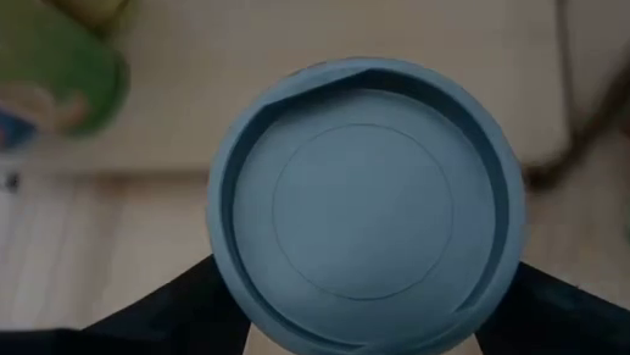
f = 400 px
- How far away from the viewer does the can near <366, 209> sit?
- 81 millimetres
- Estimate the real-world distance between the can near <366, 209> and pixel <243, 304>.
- 31 millimetres
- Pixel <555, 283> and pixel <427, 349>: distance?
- 30 millimetres
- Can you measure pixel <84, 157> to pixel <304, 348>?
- 240 millimetres
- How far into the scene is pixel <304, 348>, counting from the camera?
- 73 millimetres
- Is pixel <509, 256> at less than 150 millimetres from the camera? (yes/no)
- yes
